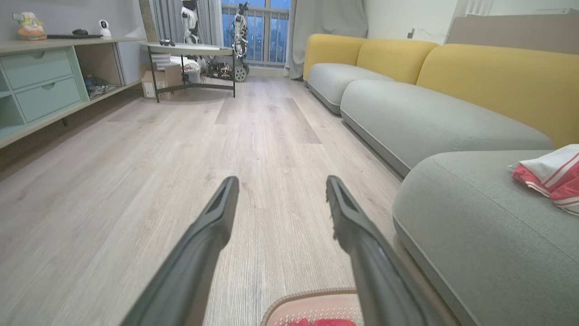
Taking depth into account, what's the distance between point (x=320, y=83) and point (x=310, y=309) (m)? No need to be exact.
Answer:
About 2.18 meters.
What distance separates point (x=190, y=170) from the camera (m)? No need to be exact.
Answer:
About 1.06 meters.
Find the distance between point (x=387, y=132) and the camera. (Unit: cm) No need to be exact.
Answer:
About 118 centimeters.
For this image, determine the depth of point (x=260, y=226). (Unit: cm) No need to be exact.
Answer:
About 78 centimeters.
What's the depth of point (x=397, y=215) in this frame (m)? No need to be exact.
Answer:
About 0.69 meters.
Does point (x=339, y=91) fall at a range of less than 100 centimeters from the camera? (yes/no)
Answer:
No.
